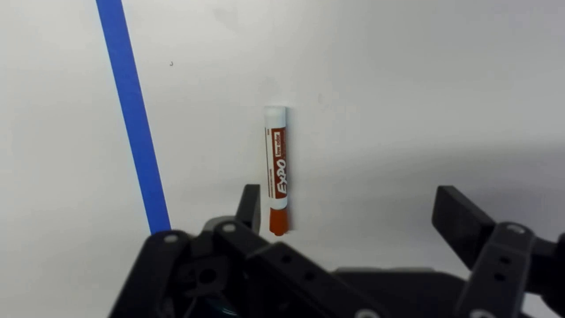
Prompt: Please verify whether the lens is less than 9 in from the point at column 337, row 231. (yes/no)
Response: No

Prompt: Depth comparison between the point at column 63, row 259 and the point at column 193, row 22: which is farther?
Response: The point at column 63, row 259 is further.

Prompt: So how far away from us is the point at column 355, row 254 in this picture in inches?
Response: Close to 12.4 in.

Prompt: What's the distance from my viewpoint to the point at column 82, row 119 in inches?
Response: I'd estimate 12.5 in.

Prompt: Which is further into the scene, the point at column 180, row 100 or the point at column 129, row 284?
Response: The more distant is the point at column 180, row 100.

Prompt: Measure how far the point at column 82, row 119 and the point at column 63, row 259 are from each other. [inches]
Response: roughly 6.7 in

